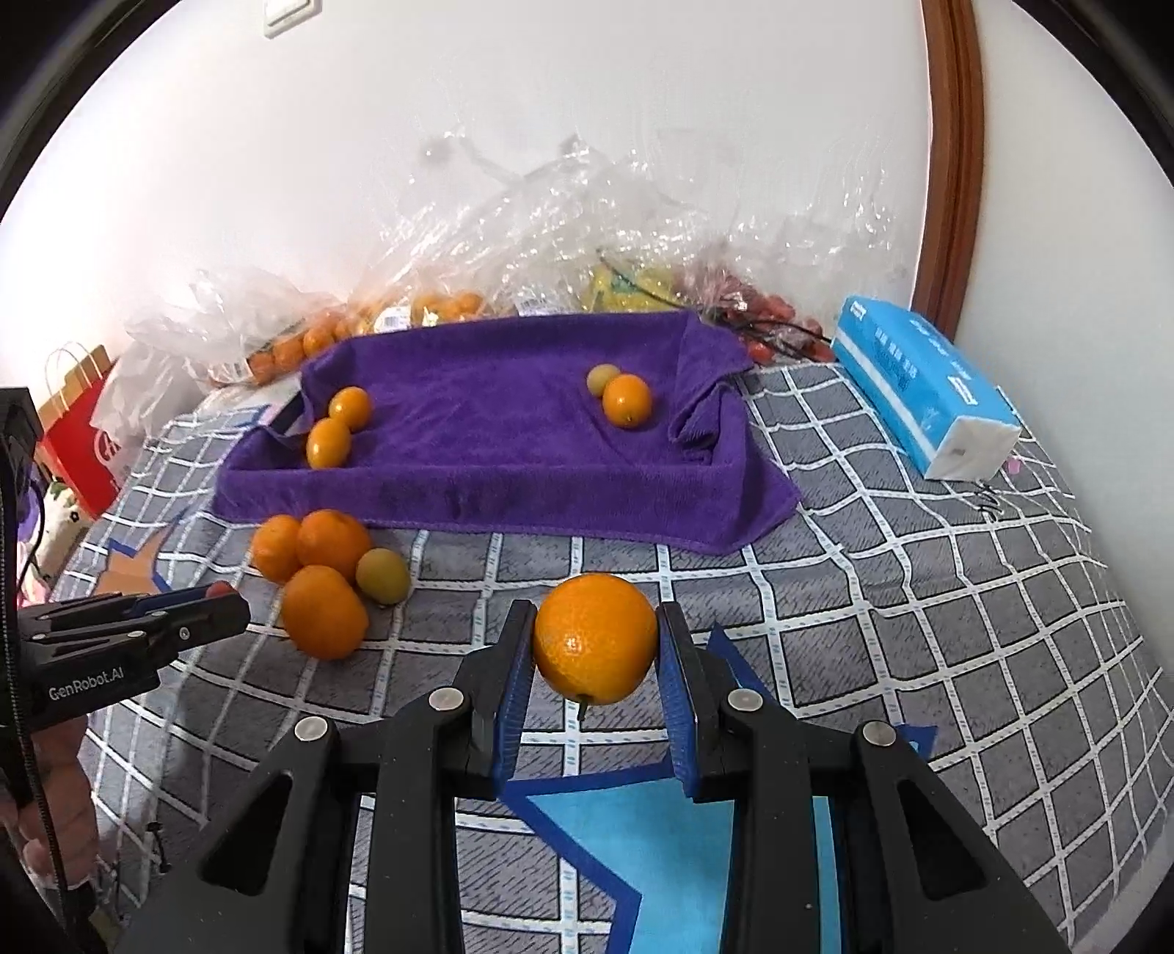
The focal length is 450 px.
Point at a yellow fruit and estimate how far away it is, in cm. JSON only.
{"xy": [381, 574], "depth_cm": 19.5}
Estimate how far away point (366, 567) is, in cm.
19.6
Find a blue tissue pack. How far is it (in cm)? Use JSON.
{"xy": [947, 415], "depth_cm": 20.6}
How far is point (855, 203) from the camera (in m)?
0.325
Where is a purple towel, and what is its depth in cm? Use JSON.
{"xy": [486, 432], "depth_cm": 29.5}
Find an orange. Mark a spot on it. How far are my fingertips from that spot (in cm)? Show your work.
Where the fingertips would meet: at (599, 624), depth: about 12.9 cm
Orange: at (596, 624), depth: about 9.9 cm
Ahead = object depth - fingertip depth = 9.9 - 12.9 = -3.0 cm
Right of the fingertips: about -0.1 cm
Down from the fingertips: about -0.9 cm
Total distance = sqrt(ahead^2 + right^2 + down^2) = sqrt((-3.0)^2 + (-0.1)^2 + (-0.9)^2) = 3.1 cm
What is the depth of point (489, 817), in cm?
12.5
